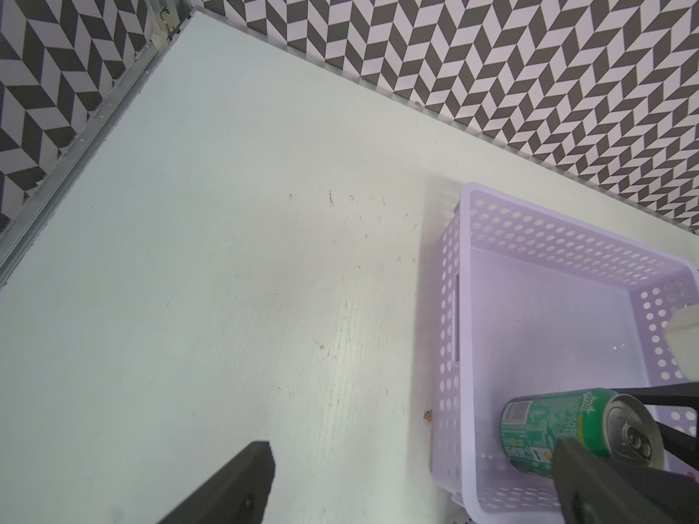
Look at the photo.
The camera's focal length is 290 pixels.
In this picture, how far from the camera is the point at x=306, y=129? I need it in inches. 14.8
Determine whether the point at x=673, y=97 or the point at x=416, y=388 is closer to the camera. point at x=416, y=388
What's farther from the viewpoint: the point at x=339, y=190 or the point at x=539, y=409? point at x=339, y=190
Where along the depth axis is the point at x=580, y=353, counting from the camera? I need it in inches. 12.4
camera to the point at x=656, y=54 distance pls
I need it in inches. 12.5
